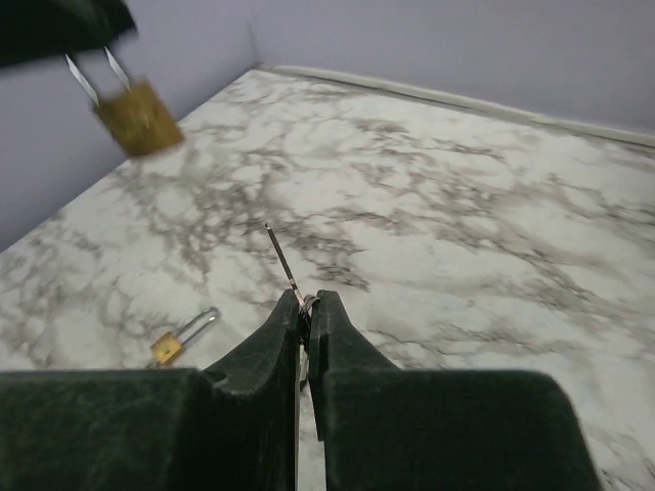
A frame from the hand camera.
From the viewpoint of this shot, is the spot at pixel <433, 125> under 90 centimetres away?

Yes

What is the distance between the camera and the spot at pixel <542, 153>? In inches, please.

19.7 inches

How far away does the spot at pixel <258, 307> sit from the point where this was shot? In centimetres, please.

44.8 centimetres

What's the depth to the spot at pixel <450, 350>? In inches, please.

14.5 inches

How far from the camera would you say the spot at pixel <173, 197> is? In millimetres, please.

618 millimetres

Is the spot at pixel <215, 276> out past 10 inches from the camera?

Yes

